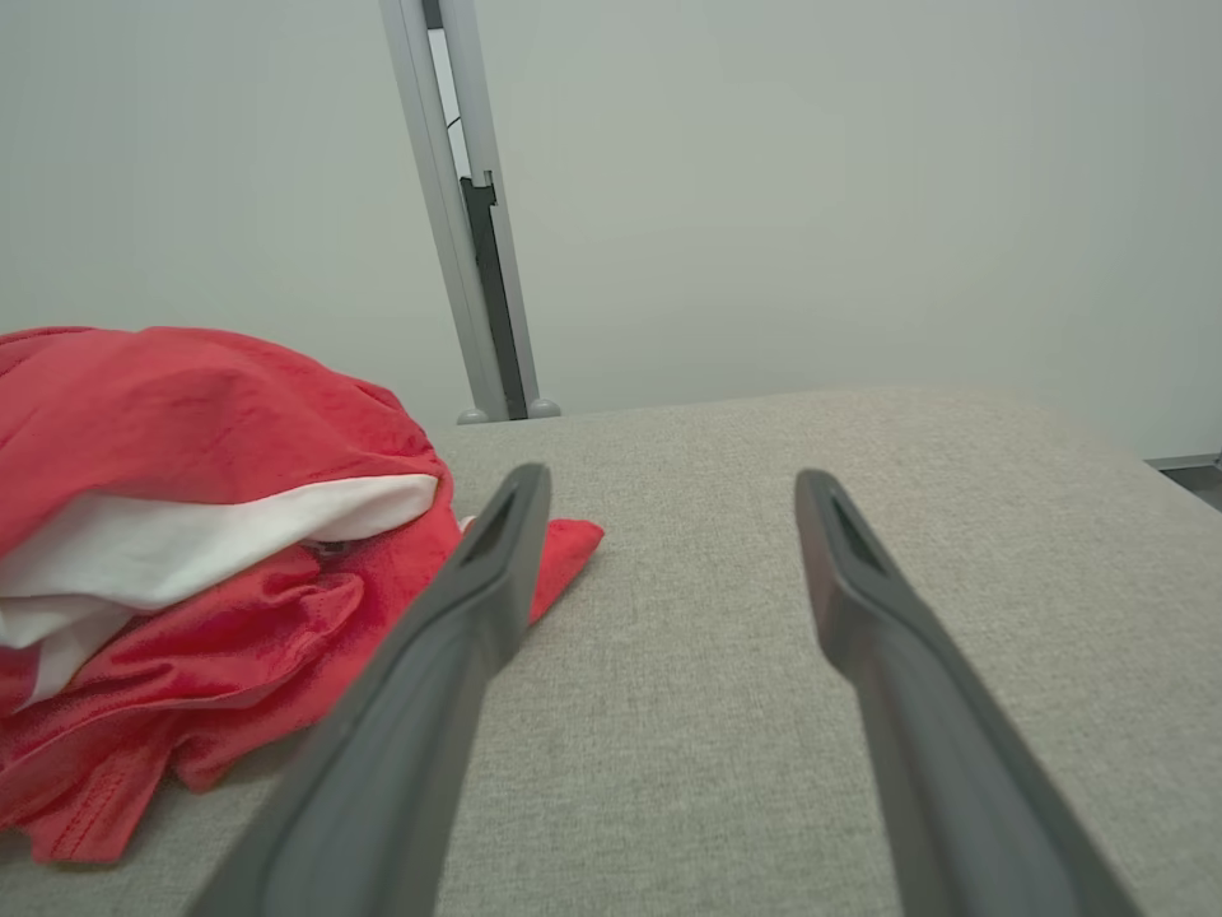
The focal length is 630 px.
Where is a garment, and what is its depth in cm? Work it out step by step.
Location: (181, 437)
Edge pixels: (164, 329), (164, 773)
Size in the image = 773 − 329 = 444 px
Actual size ≈ 13.9 cm
Distance = focal length × actual size ÷ size in the image = 630 × 13.9 ÷ 444 = 19.7 cm
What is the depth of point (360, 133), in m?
0.585
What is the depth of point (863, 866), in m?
0.166
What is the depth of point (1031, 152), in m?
0.652
